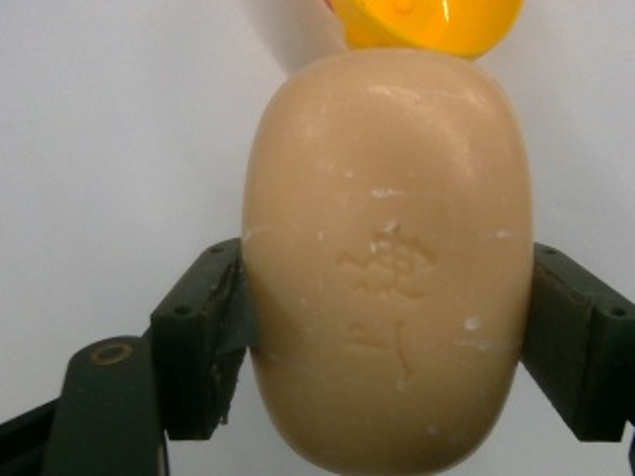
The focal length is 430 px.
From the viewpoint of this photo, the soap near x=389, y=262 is 76 mm away.
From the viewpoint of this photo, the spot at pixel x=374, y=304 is 77 mm away.
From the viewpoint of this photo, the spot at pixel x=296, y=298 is 80 mm away.
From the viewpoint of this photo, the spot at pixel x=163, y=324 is 67 mm away.
